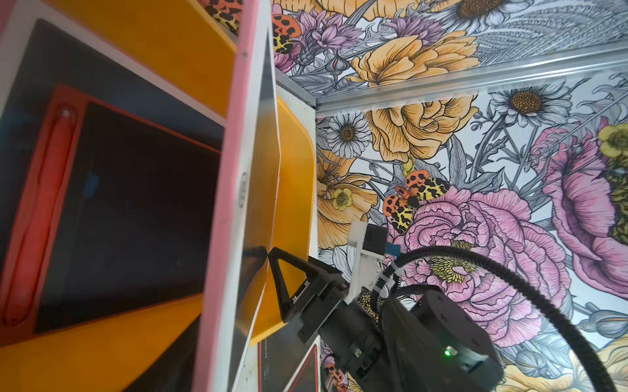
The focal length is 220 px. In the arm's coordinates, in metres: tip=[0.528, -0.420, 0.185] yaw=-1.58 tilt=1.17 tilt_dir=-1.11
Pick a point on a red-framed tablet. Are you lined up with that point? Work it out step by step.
Red-framed tablet: at (118, 204)
Spot straight below the gripper: (116, 259)
Error right in the picture ≈ 0.003 m
Error up in the picture ≈ 0.038 m
Picture right, in the arm's axes = (cos(yaw), sin(yaw)) = (cos(-1.58), sin(-1.58)) = (-0.009, -1.000)
Picture up, in the arm's axes = (-sin(yaw), cos(yaw)) = (1.000, -0.009)
Move = error right × picture right + error up × picture up = 0.003 × (-0.009, -1.000) + 0.038 × (1.000, -0.009) = (0.038, -0.003) m
Goal = tip + move = (0.528, -0.420) + (0.038, -0.003) = (0.566, -0.423) m
Distance to move = √(0.038² + (-0.003)²) = 0.038 m
Lined up (within 0.02 m)? 0.038 ≥ 0.02, so no
